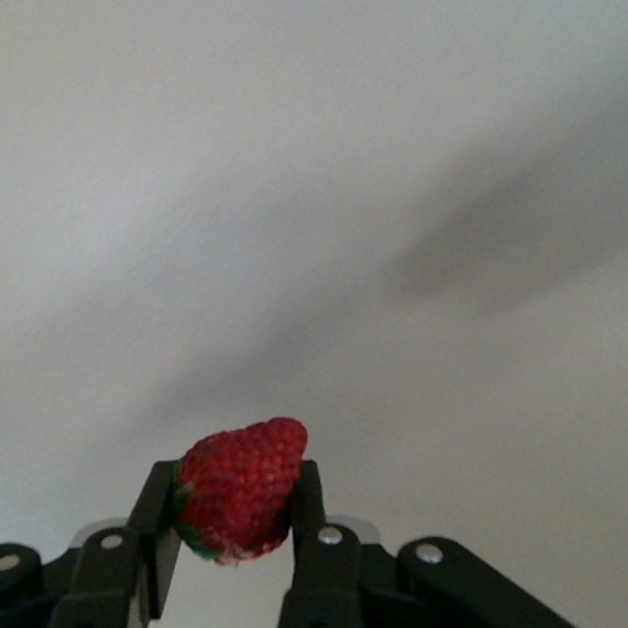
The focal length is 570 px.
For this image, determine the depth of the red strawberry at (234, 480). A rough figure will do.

5 in

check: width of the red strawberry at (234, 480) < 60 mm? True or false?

True

